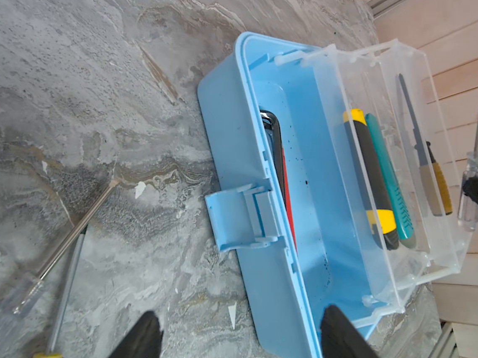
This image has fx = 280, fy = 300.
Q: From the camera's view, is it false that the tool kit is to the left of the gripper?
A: Yes.
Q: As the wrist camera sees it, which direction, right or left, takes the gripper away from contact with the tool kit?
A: Left.
